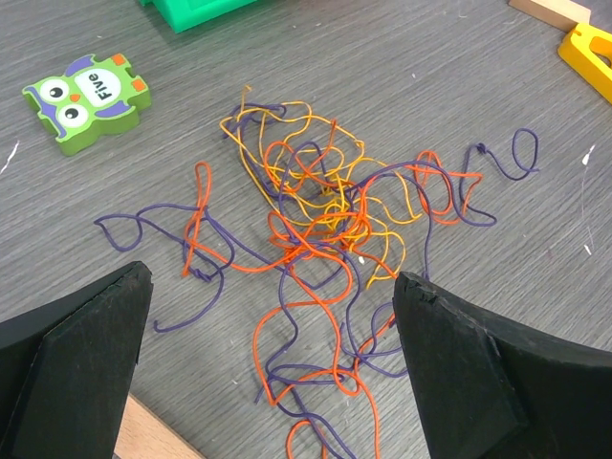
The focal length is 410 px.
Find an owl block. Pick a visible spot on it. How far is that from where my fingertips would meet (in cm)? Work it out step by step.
Where the fingertips would meet: at (271, 281), depth ≈ 14.9 cm
Owl block: at (87, 100), depth ≈ 26.8 cm
Ahead = object depth - fingertip depth = 26.8 - 14.9 = 11.9 cm
Right of the fingertips ≈ -12.3 cm
Down from the fingertips ≈ -10.3 cm
Total distance = √(ahead² + right² + down²) = √(11.9² + (-12.3)² + (-10.3)²) = 20.0 cm
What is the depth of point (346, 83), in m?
0.332
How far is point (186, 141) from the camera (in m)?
0.291
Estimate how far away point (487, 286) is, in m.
0.292
